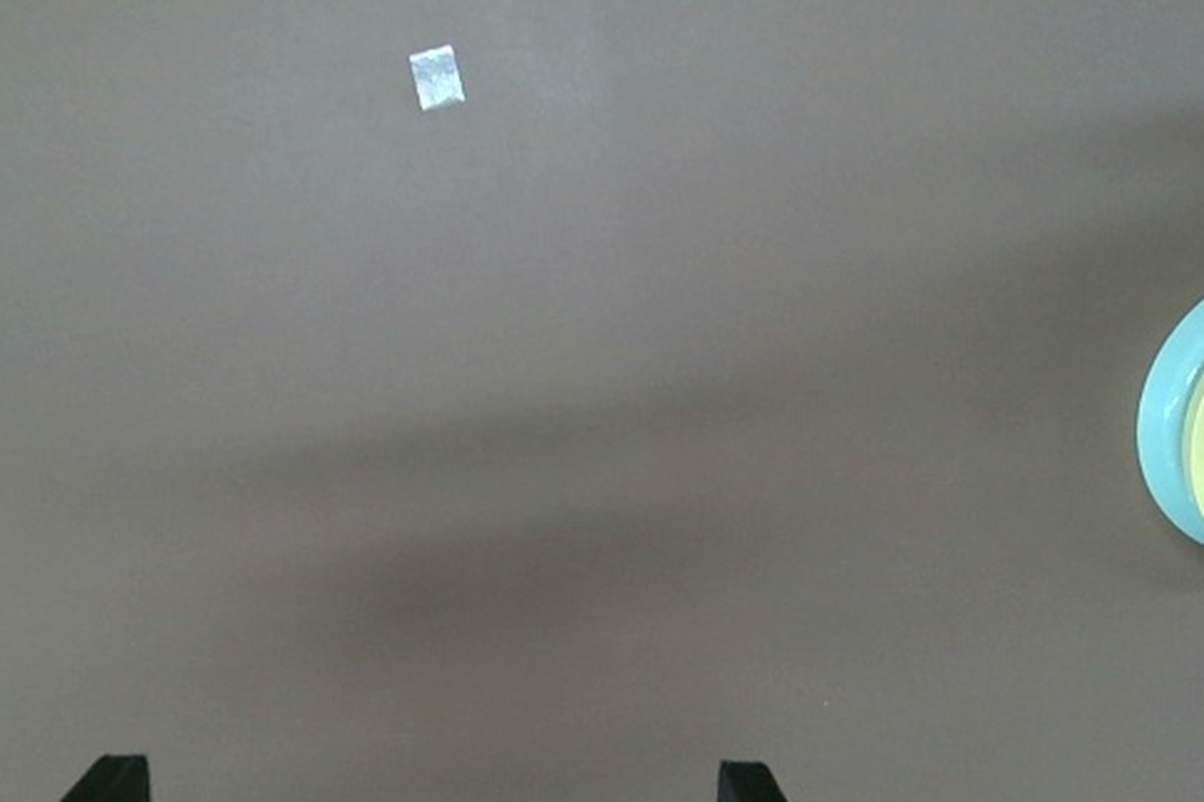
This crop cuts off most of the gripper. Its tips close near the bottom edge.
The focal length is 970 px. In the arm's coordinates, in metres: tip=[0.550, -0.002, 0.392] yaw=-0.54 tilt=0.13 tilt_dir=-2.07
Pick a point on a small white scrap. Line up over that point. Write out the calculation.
Small white scrap: at (435, 73)
Where the gripper would land: (474, 373)
Offset right in the image ≈ -0.016 m
Offset up in the image ≈ 0.165 m
Image right, in the arm's axes = (cos(yaw), sin(yaw)) = (cos(-0.54), sin(-0.54)) = (0.858, -0.514)
Image up, in the arm's axes = (-sin(yaw), cos(yaw)) = (0.514, 0.858)
Move = offset right × image right + offset up × image up = -0.016 × (0.858, -0.514) + 0.165 × (0.514, 0.858) = (0.071, 0.150) m
Target = tip + move = (0.550, -0.002) + (0.071, 0.150) = (0.621, 0.148) m
Length of the move = √(0.071² + 0.150²) = 0.166 m
Lined up already (within 0.02 m)? 0.166 ≥ 0.02, so no
